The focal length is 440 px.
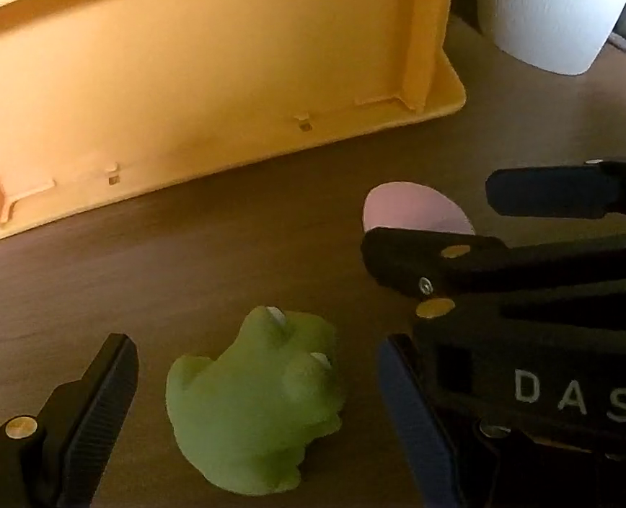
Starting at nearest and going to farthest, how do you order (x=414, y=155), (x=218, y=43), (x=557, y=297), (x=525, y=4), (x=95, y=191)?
(x=557, y=297), (x=218, y=43), (x=95, y=191), (x=414, y=155), (x=525, y=4)

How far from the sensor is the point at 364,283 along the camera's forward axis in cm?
17.6

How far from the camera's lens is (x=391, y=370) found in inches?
4.07

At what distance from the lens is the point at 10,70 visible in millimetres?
128

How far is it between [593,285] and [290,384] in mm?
77

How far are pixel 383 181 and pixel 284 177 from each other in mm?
47

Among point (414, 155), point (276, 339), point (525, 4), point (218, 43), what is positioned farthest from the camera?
point (525, 4)

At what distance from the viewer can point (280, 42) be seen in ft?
0.563

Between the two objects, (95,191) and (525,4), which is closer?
(95,191)

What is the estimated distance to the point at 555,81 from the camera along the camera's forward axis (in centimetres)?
27.9

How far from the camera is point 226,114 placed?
0.632ft

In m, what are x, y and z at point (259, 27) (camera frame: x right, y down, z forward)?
(-0.020, -0.091, 0.161)

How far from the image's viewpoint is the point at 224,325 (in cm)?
16.3

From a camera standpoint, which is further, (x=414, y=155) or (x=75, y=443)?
(x=414, y=155)

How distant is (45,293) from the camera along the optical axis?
167mm

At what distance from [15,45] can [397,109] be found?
18.0 centimetres

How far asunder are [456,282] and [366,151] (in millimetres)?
139

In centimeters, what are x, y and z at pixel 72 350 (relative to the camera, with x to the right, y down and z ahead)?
(-9.3, 4.0, 15.3)

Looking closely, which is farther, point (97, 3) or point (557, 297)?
point (97, 3)

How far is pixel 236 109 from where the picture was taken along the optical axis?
19.2 cm

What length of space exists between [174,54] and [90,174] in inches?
2.83

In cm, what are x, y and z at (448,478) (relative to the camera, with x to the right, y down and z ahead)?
(2.5, 4.0, 7.0)

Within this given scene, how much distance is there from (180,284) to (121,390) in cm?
8.1
